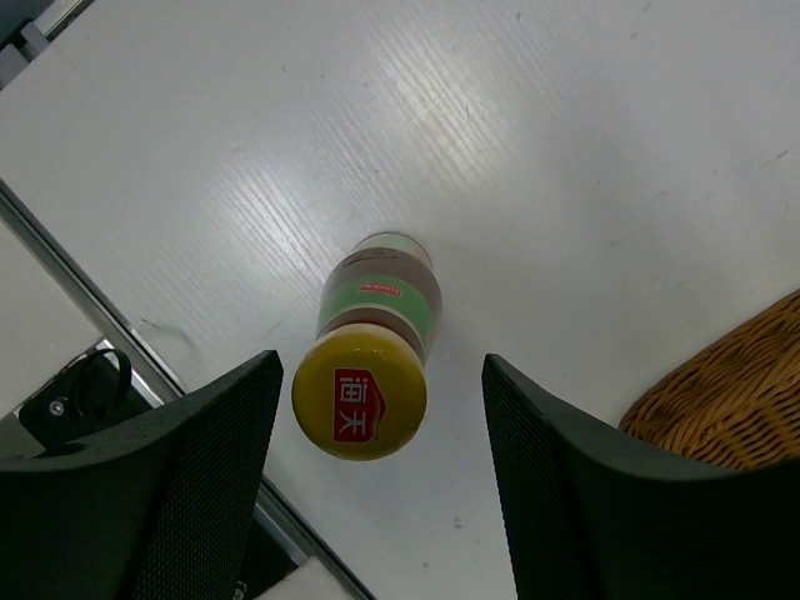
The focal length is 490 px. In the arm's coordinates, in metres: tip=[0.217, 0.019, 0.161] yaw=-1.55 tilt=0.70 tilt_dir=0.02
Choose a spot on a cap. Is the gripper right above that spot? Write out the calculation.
Cap: pixel (359, 390)
Going straight down, the gripper lands at: (378, 361)
Gap right in the image ~ -0.003 m
Gap up in the image ~ 0.002 m
Image right, in the arm's axes = (cos(yaw), sin(yaw)) = (cos(-1.55), sin(-1.55)) = (0.021, -1.000)
Image up, in the arm's axes = (-sin(yaw), cos(yaw)) = (1.000, 0.021)
Move = gap right * image right + gap up * image up = -0.003 * (0.021, -1.000) + 0.002 * (1.000, 0.021) = (0.002, 0.003) m
Goal = tip + move = (0.217, 0.019) + (0.002, 0.003) = (0.219, 0.022) m
Distance to move = sqrt(0.002**2 + 0.003**2) = 0.004 m
Lined up (within 0.02 m)? 0.004 < 0.02, so yes
